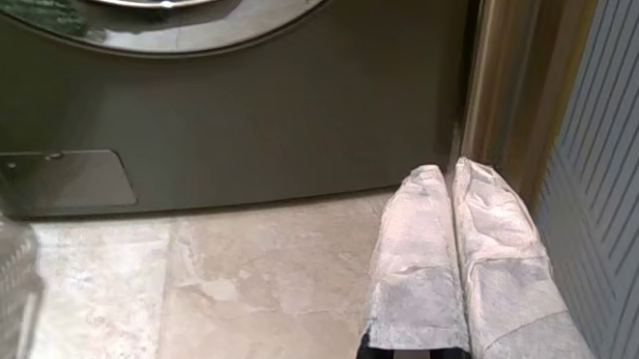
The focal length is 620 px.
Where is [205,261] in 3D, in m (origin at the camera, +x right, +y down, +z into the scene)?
(-0.160, 0.118, 0.913)

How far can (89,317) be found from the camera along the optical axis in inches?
33.85

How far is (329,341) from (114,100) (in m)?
0.402

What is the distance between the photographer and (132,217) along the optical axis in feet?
3.191

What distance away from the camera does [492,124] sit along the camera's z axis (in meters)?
0.306

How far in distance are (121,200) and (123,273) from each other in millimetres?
106

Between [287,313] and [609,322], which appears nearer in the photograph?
[609,322]

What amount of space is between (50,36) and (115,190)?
0.259 meters

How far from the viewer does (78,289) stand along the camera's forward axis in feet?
2.929

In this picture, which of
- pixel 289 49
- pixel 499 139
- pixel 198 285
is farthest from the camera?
pixel 198 285

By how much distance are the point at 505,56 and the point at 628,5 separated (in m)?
0.075

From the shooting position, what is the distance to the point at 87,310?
87.0 centimetres

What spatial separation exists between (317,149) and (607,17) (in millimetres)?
587

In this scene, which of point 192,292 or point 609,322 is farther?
point 192,292

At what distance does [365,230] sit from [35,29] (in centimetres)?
49.2

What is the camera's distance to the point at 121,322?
852 millimetres

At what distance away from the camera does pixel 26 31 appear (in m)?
0.731

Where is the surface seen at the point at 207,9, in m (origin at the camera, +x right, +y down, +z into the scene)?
(-0.118, -0.184, 0.702)

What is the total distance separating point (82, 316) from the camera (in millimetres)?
863

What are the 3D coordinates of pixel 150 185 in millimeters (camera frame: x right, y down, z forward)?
(-234, 10, 912)

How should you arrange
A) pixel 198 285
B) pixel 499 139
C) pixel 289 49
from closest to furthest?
pixel 499 139
pixel 289 49
pixel 198 285

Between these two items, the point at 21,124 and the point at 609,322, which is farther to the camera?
the point at 21,124

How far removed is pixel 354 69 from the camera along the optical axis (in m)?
0.785
